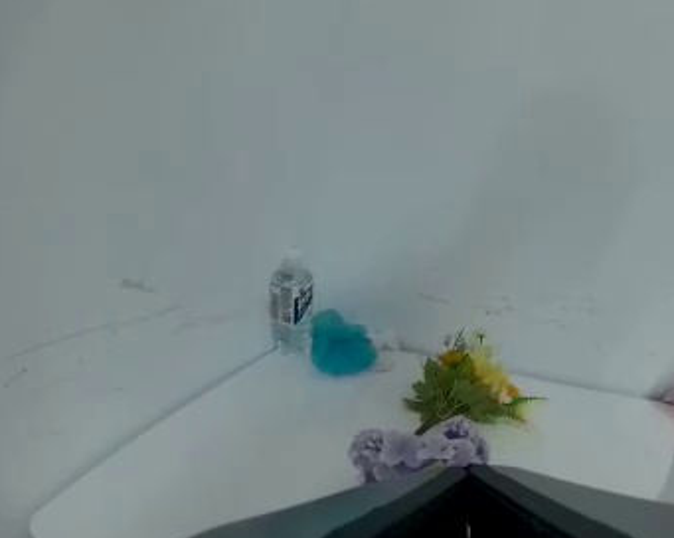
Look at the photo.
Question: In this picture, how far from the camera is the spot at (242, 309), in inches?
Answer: 20.6 in

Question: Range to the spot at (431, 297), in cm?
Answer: 57.2 cm

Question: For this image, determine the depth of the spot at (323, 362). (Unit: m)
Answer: 0.525 m

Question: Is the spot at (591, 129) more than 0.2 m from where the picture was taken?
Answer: yes

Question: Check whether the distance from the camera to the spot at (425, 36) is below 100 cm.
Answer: yes

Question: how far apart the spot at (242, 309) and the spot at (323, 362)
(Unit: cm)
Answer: 16.2 cm

